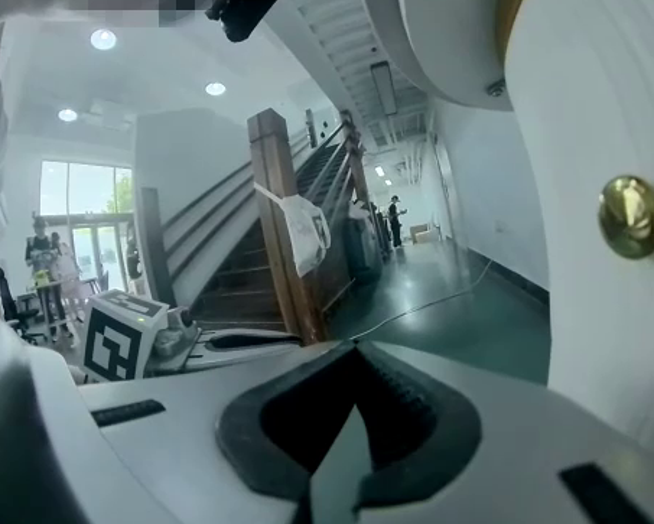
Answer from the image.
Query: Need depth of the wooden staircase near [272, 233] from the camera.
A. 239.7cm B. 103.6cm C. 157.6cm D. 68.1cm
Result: B. 103.6cm
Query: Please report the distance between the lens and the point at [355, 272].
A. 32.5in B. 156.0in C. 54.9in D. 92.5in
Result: D. 92.5in
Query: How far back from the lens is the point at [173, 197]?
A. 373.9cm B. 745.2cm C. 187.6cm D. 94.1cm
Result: C. 187.6cm
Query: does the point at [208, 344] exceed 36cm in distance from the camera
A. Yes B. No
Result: B. No
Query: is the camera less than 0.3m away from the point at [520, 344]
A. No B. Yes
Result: A. No
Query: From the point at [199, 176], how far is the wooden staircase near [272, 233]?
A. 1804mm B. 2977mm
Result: A. 1804mm
